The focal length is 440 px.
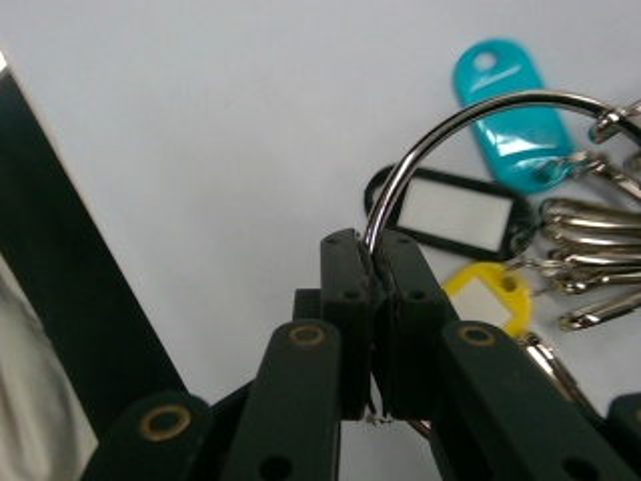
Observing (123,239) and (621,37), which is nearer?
(621,37)

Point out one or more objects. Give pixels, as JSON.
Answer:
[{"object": "large steel key ring", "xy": [463, 121]}]

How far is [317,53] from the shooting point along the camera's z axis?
0.473 feet

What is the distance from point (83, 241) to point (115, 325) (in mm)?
54

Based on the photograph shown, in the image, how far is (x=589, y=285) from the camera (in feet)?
0.351

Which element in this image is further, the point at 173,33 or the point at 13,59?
the point at 13,59

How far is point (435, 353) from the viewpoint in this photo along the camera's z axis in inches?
2.99

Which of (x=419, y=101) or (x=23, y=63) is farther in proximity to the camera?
(x=23, y=63)

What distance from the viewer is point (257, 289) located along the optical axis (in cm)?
14.0

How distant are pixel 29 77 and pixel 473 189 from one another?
0.591 feet

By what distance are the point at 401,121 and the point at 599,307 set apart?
0.245 ft

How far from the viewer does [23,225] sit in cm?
26.7

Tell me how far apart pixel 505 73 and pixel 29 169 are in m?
0.278

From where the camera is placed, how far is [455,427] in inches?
2.70

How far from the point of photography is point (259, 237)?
0.142m

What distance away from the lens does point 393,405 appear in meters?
0.081

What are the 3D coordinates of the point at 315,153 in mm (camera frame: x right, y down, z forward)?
(-2, -28, 140)

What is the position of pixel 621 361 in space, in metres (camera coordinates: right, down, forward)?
(0.077, 0.031, 0.109)
